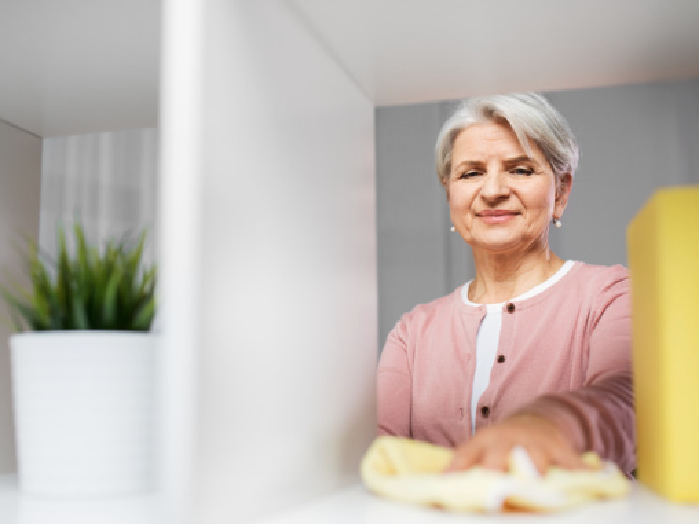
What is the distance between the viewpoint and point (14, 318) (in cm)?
106

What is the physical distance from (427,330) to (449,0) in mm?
635

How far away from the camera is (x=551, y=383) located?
47.1 inches

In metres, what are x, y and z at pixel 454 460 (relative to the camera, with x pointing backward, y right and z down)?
(-0.66, 0.09, 0.17)

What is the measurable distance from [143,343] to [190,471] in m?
0.27

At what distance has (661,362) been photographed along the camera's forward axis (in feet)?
2.01

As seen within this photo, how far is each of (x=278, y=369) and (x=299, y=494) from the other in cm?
12

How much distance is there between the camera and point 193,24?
0.58m

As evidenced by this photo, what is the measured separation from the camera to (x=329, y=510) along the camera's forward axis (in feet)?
2.13

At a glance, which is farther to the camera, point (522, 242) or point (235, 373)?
point (522, 242)

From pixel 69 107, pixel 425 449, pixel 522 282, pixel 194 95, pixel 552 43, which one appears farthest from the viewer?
pixel 522 282

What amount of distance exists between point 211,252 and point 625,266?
0.84 meters

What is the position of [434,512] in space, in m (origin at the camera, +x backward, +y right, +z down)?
(-0.61, 0.07, 0.19)

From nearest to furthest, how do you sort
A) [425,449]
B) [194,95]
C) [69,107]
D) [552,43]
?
[194,95] → [425,449] → [552,43] → [69,107]

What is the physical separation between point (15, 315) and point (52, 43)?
15.8 inches

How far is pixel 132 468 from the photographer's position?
2.60 ft

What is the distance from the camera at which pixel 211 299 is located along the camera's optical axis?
57 cm

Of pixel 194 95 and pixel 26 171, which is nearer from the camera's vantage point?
pixel 194 95

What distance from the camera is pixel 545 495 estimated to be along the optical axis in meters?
0.57

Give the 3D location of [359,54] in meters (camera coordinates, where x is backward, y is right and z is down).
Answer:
(-0.90, 0.01, -0.24)

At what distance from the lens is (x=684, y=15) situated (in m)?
0.80

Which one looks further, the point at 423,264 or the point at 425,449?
the point at 423,264

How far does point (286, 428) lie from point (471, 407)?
57 centimetres
